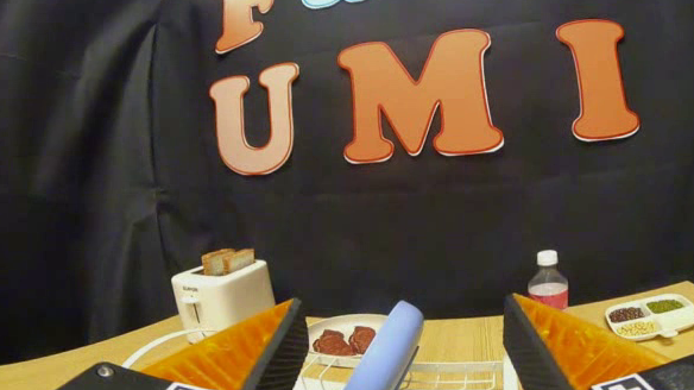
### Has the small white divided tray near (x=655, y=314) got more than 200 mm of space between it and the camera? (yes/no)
Yes.

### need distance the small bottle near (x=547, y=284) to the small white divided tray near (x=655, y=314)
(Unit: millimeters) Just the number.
237

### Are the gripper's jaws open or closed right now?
The gripper is open, with a wide gap between its two jaws.

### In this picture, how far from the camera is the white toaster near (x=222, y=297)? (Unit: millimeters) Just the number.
600

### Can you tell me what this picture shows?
A gripper with orange fingers faces a wooden table holding kitchen items, with a black curtain decorated with large letters behind it.

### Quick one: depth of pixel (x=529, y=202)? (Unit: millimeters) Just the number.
733

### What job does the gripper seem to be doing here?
Possibly handling kitchen or breakfast items

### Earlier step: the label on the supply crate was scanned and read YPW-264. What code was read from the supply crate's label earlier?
The supply crate's label read YPW-264.

